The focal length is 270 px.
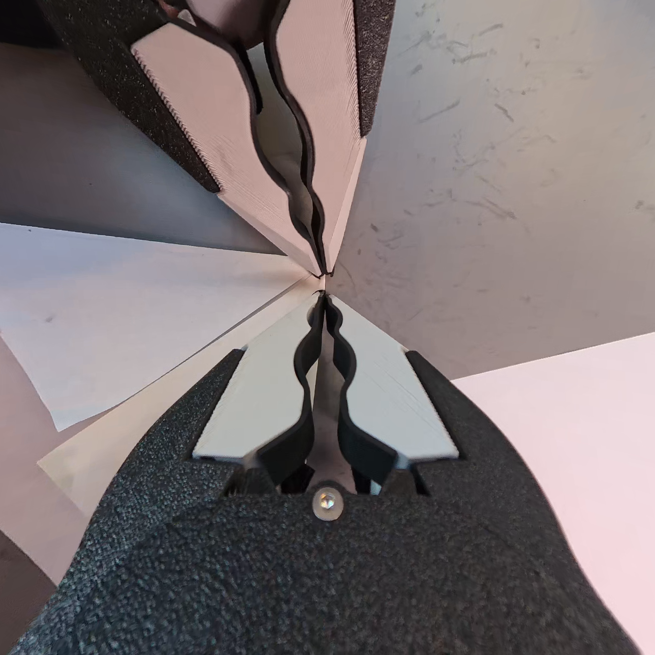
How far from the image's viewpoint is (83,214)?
15.3 cm

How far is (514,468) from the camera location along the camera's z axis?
0.062m

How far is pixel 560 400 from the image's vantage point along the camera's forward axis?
153 millimetres

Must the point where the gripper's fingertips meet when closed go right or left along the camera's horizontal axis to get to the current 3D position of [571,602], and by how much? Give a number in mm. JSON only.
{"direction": "right", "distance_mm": 38}

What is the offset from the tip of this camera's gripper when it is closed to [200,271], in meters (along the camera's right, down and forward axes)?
(-0.070, -0.017, 0.000)

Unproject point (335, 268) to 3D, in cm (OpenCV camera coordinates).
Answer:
(0.5, -3.3, 15.5)

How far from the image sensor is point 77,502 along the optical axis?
0.144m

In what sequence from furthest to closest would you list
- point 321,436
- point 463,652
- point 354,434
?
point 321,436
point 354,434
point 463,652

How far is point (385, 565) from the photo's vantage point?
4.4cm

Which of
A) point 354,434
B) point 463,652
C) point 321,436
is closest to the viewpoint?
point 463,652

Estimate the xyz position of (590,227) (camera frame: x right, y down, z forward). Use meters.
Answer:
(0.152, -0.058, 0.158)

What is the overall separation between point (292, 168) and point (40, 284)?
15.2 centimetres

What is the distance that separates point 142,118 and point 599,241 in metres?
0.226

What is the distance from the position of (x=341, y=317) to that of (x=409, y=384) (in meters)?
0.044

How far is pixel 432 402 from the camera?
0.255ft

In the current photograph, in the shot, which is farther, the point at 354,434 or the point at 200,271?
the point at 200,271

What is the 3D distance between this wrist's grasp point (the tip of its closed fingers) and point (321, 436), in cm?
7.4

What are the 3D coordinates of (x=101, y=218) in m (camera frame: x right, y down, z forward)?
(-0.126, -0.061, 0.154)

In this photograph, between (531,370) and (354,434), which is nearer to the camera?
(354,434)

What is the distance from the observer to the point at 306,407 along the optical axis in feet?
0.249

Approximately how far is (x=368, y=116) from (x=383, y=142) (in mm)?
72

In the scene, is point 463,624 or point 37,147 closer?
point 463,624

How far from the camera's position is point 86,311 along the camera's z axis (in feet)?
0.491

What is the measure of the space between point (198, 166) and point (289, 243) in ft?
0.145

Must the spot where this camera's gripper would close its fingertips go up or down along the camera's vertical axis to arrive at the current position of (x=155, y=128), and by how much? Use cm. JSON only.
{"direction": "up", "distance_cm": 4.8}

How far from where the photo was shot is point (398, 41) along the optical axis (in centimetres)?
16.3

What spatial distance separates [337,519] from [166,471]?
0.127ft
